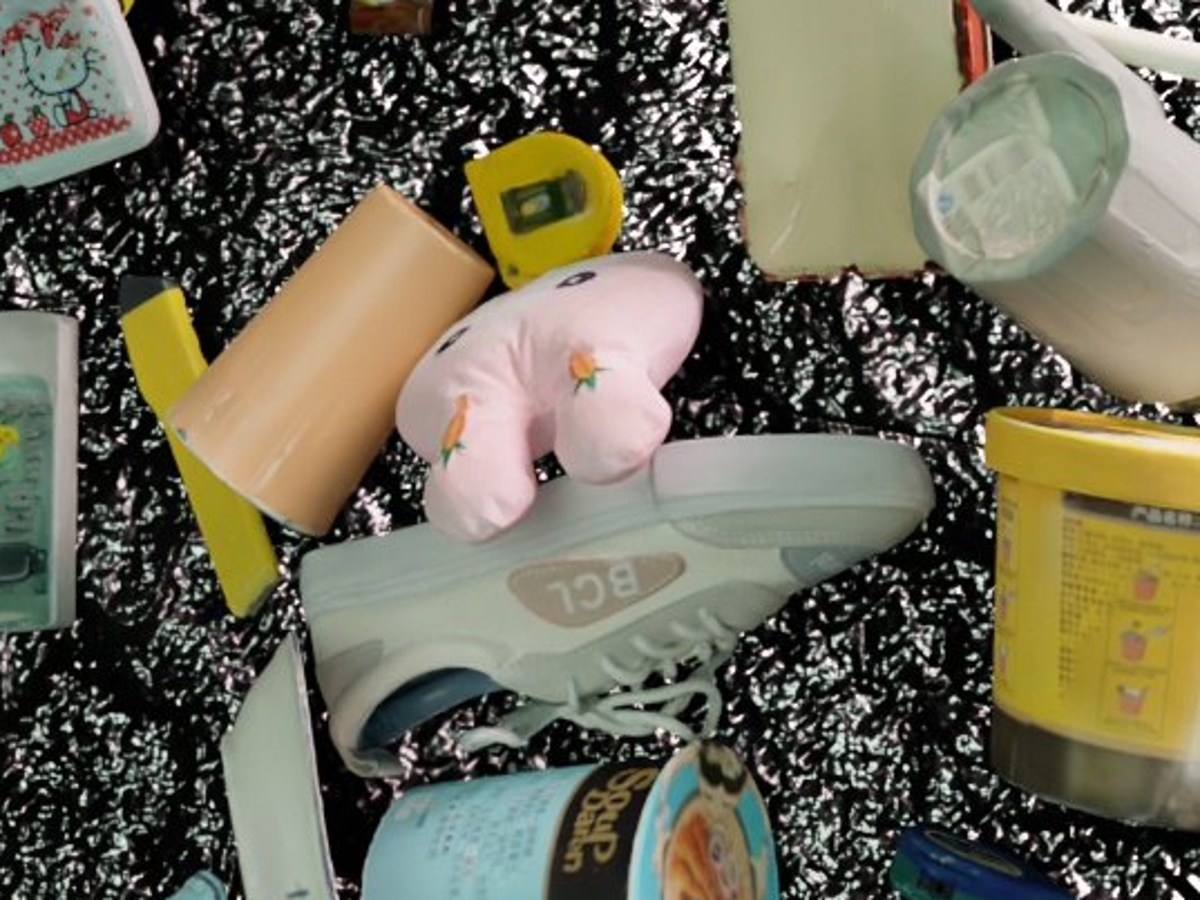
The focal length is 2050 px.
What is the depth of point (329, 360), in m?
0.756
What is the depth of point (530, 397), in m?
0.694
